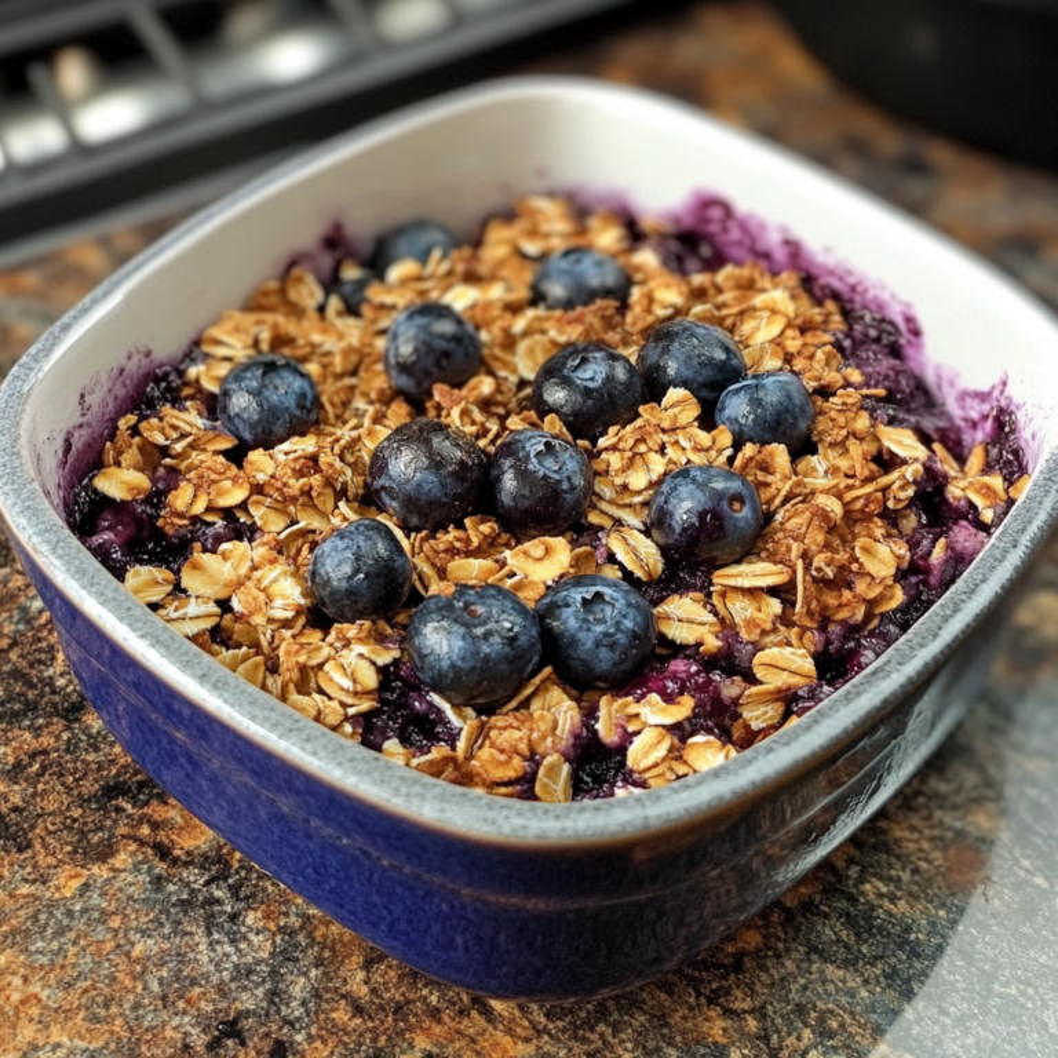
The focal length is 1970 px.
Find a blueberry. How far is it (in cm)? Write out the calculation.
Pixel: (474, 645)
Opposite edges: (408, 642), (539, 648)
Apparent size = √((539 - 408)² + (648 - 642)²) = 131 px
Physical size ≈ 1.6 cm
Depth = focal length · physical size / apparent size = 1970 · 1.6 / 131 = 24.1 cm
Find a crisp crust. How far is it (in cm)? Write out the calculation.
Pixel: (328, 480)
Opposite edges: (94, 480), (1010, 500)
Apparent size = √((1010 - 94)² + (500 - 480)²) = 916 px
Physical size ≈ 12.5 cm
Depth = focal length · physical size / apparent size = 1970 · 12.5 / 916 = 26.9 cm
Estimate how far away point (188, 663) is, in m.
0.23
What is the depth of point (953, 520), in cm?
27.6
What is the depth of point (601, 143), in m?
0.34
